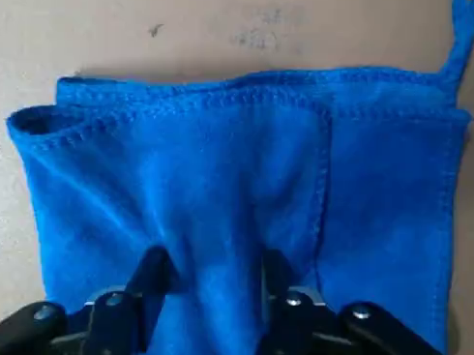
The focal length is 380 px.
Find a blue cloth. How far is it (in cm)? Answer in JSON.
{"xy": [326, 168], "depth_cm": 14.3}
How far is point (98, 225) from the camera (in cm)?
14.4
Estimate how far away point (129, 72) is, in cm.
14.3
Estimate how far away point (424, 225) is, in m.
0.153
